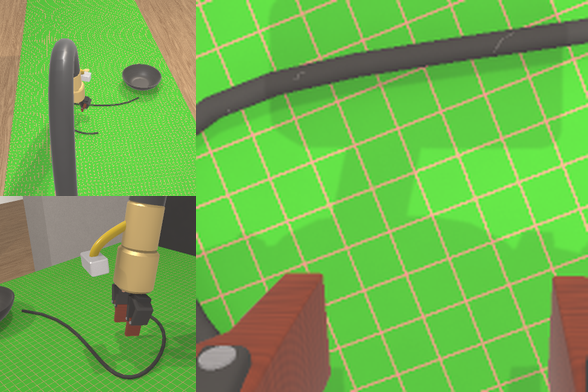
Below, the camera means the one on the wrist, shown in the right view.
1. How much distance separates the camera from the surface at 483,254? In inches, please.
~5.7 inches
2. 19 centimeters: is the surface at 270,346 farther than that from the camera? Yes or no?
no
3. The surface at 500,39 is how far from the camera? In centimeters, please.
~13.0 centimeters
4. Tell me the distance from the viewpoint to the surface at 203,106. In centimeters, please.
~14.9 centimeters
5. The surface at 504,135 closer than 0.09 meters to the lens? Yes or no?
no
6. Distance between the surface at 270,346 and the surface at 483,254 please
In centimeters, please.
~7.0 centimeters
